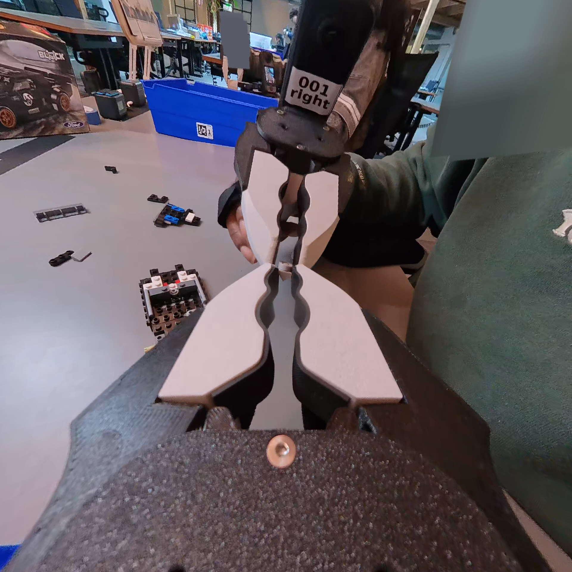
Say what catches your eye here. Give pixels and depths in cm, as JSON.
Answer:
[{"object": "part-built black brick car", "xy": [172, 297], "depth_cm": 23.4}, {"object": "car box", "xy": [34, 83], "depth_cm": 40.7}, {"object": "grey table", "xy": [93, 356], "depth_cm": 18.4}]

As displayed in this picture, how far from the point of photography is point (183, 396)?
62mm

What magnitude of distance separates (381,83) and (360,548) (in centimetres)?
121.8

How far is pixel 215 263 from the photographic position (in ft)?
0.925

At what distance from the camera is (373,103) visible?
0.928 m

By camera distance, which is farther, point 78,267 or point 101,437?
point 78,267

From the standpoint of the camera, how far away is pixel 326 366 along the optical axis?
0.235ft

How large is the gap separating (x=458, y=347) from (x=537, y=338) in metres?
0.051

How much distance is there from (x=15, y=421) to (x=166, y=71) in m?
6.471

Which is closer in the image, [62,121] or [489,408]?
[489,408]

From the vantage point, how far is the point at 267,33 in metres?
4.805

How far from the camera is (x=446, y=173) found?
0.929 ft

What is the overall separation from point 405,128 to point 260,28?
4223 millimetres

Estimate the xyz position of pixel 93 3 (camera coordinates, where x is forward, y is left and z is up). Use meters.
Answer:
(3.754, 3.018, 4.416)

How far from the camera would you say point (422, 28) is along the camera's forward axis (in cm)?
409.0

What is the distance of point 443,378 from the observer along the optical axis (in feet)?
0.656

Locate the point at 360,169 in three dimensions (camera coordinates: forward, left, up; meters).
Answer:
(0.312, -0.098, 0.152)

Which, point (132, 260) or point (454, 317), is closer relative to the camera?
point (454, 317)
